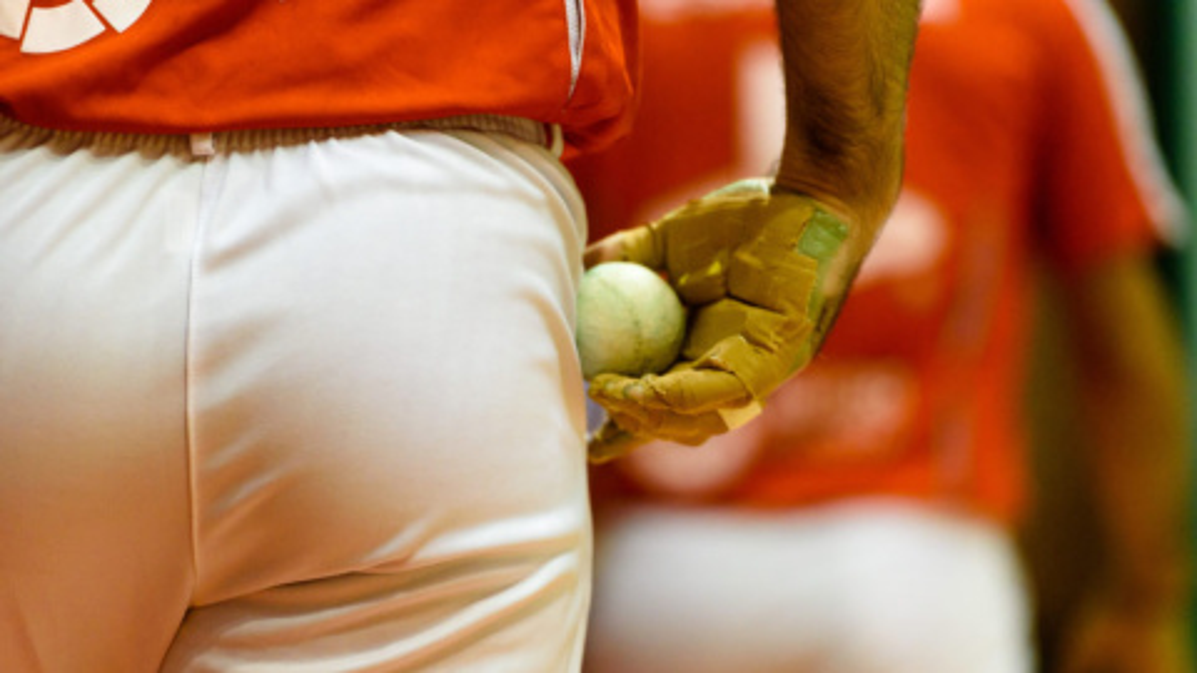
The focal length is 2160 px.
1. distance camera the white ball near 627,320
Around 44 in.
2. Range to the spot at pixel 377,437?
Around 39 in.
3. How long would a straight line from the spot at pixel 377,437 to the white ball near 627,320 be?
Around 7 in.
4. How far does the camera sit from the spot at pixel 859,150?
Around 44 in.
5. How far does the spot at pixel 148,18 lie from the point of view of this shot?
Around 41 in.
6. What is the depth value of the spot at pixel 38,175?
Around 40 in.
